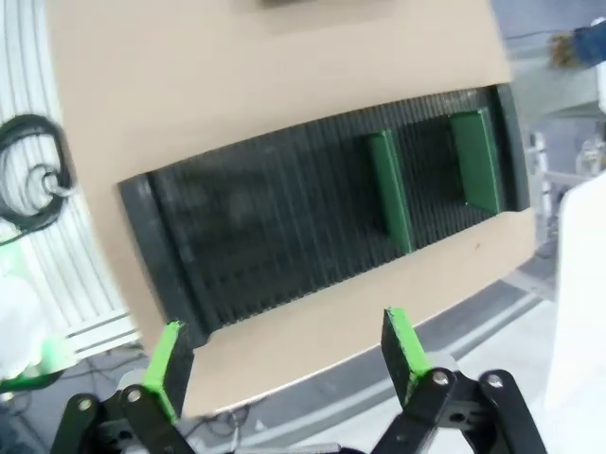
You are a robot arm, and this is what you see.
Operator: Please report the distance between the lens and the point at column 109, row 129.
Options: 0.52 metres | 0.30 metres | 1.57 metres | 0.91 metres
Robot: 0.30 metres
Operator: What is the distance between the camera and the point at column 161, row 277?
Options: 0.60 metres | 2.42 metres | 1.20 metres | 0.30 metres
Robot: 0.30 metres
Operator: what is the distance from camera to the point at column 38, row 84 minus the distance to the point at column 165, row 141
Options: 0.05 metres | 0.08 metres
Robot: 0.05 metres
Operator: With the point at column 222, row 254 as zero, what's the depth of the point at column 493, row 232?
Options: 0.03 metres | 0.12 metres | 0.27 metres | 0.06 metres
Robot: 0.12 metres
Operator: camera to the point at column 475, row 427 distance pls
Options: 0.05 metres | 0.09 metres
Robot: 0.09 metres
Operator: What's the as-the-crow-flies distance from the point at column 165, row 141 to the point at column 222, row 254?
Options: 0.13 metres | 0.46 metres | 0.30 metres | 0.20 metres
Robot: 0.13 metres
